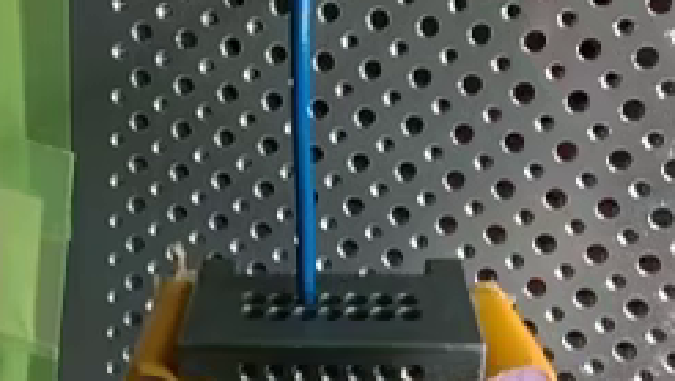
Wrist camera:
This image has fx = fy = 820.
**Range to point (124, 9)? Round it.**
0.35 m.

**Range to point (635, 215)? Round it.**
0.33 m.

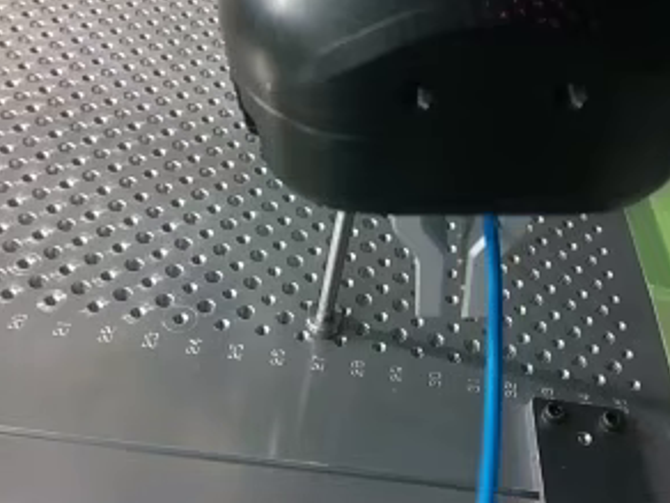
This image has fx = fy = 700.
**Range to the upright post at pixel (331, 267)? Round it.**
0.33 m.

**Range to point (310, 483)? Round it.**
0.30 m.

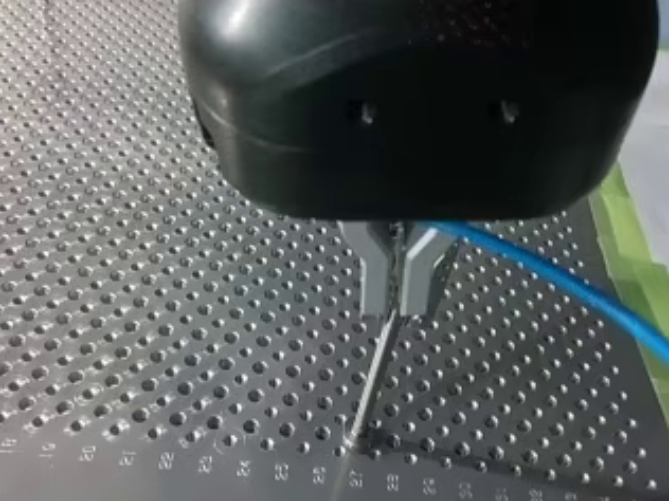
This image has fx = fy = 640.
**Range to the thin post at pixel (373, 368)? Round it.**
0.31 m.

**Range to point (479, 286)? Round it.**
0.46 m.

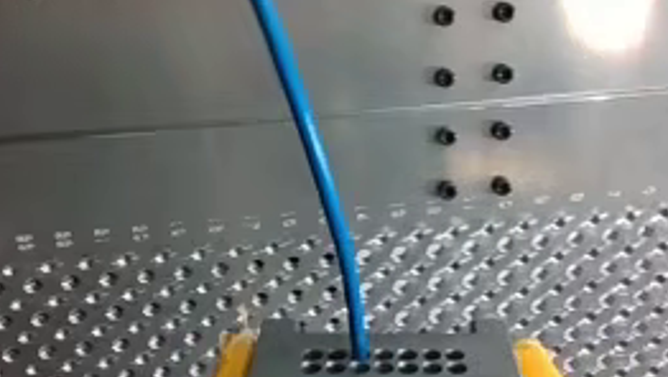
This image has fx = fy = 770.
**Range to point (197, 332)? Round it.**
0.43 m.

**Range to point (274, 1)? Round it.**
0.39 m.

